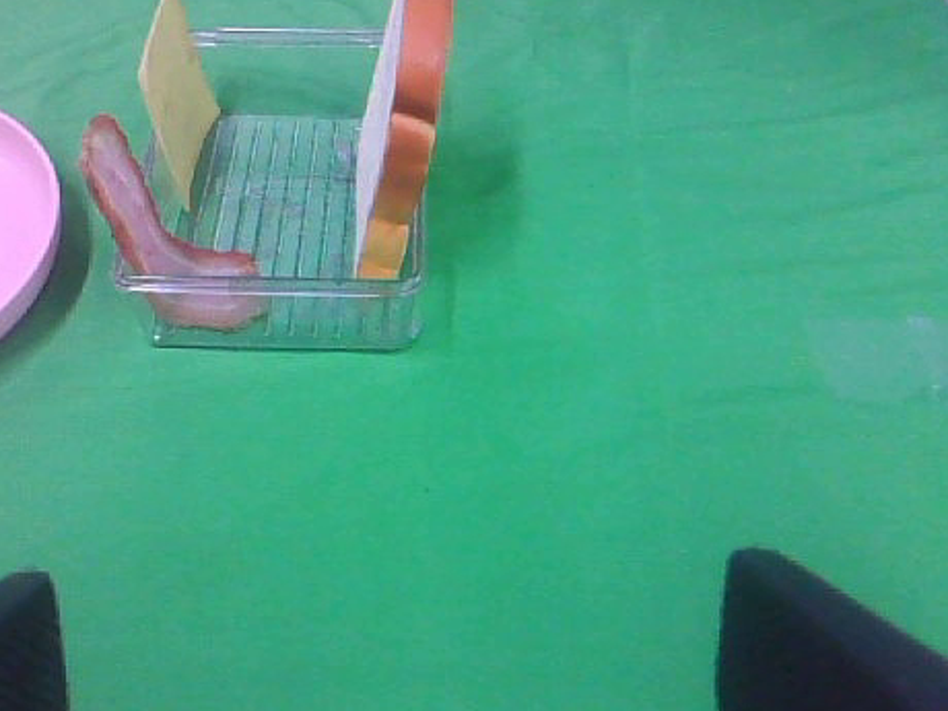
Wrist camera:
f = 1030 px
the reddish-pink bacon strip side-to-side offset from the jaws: 91 millimetres to the left.
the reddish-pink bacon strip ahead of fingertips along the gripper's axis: 335 millimetres.
